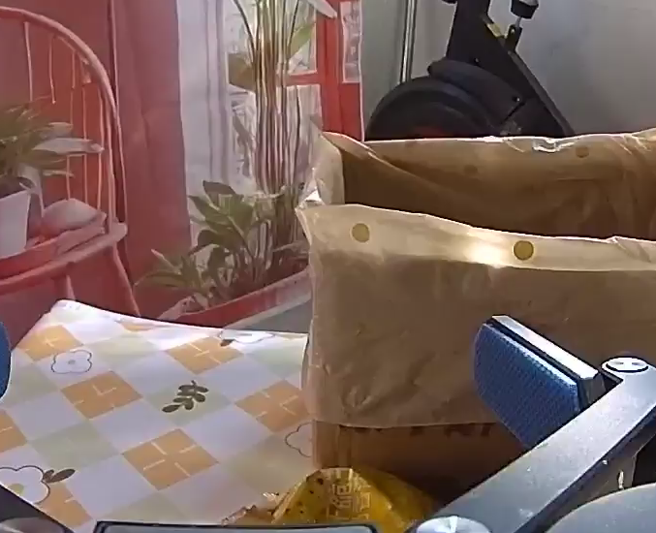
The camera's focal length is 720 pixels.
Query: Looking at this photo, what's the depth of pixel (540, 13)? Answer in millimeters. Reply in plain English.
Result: The camera's distance to pixel (540, 13) comes out to 1564 millimetres.
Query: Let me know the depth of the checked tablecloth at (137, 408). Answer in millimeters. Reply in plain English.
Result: From the viewpoint of this photo, the checked tablecloth at (137, 408) is 599 millimetres away.
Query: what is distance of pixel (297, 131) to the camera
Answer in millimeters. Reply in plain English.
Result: From where the picture was taken, pixel (297, 131) is about 1246 millimetres away.
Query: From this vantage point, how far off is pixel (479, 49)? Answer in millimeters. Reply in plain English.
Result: Pixel (479, 49) lies at roughly 1392 millimetres from the camera.
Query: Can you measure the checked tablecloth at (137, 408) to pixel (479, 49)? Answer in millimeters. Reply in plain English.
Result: In the real scene, the checked tablecloth at (137, 408) and pixel (479, 49) are separated by 1071 millimetres, point to point.
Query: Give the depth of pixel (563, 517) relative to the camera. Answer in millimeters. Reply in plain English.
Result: The camera is separated from pixel (563, 517) by 70 millimetres.
